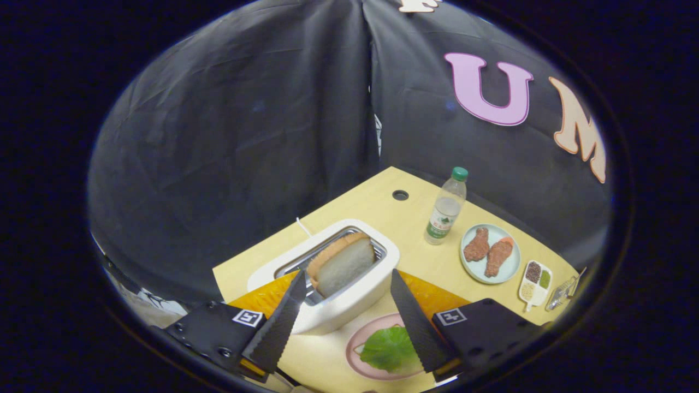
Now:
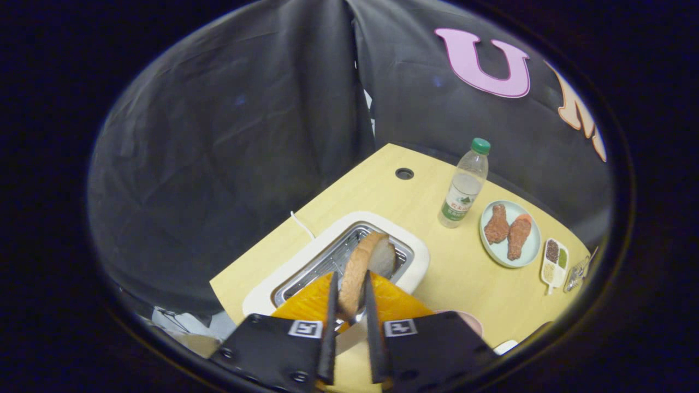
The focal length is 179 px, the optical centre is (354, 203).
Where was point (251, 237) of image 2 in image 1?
[255, 236]
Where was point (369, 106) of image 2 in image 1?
[377, 129]
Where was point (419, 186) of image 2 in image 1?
[412, 207]
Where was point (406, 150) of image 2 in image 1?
[405, 174]
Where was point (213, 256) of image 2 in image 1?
[216, 249]
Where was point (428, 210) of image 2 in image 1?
[416, 229]
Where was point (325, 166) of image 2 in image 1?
[331, 181]
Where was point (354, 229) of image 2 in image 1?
[345, 232]
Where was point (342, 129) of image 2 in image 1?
[351, 148]
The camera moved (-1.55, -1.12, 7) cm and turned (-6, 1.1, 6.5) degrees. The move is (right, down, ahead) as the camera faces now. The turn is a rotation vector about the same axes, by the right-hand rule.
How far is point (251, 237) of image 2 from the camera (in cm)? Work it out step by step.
Match in image 1: (255, 236)
Lens distortion: too large to triangulate
Depth by eye: about 58.3 cm
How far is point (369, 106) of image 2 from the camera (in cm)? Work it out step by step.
Match in image 1: (377, 129)
Lens distortion: too large to triangulate
Depth by eye: about 62.9 cm
